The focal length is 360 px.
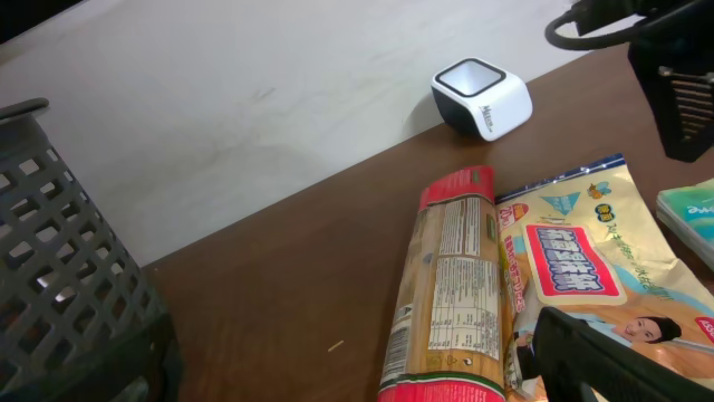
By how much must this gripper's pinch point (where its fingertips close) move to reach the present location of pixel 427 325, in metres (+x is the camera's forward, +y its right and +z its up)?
(0.147, 0.047, -0.049)

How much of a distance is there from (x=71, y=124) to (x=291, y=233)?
0.35 metres

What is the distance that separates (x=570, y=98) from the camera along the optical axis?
19.83 inches

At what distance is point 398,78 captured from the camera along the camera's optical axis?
0.56 meters

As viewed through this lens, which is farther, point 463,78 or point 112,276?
point 463,78

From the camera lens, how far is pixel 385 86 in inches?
22.26

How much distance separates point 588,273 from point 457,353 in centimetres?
10.5

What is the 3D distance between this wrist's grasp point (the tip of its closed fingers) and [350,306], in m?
0.26

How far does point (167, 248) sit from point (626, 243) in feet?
2.09

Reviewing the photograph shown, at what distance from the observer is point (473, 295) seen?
0.25m

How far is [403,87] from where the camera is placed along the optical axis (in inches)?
22.49

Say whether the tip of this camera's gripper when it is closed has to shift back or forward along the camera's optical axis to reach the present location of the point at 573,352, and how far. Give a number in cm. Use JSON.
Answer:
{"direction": "back", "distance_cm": 1.7}

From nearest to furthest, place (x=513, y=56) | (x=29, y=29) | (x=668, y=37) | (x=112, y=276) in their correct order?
(x=668, y=37)
(x=112, y=276)
(x=29, y=29)
(x=513, y=56)

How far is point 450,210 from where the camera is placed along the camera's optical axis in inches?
13.05

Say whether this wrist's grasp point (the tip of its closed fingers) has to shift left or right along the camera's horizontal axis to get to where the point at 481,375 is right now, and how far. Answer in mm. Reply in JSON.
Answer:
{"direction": "right", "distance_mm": 70}

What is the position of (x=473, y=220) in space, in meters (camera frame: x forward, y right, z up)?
(0.308, 0.097, -0.016)

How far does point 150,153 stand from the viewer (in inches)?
21.61

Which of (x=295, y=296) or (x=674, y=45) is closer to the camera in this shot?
(x=674, y=45)

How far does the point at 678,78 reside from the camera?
0.667ft

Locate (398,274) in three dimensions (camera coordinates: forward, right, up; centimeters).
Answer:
(35.9, 3.9, -7.1)

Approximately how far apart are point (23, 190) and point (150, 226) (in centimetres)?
34.4

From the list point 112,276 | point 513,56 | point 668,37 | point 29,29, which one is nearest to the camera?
point 668,37

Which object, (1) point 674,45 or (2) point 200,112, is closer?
(1) point 674,45

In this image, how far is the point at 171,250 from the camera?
62.4 cm

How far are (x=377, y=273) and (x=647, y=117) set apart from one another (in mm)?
346

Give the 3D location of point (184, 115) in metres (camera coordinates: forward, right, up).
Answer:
(0.534, -0.259, 0.128)

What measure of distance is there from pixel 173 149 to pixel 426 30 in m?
0.42
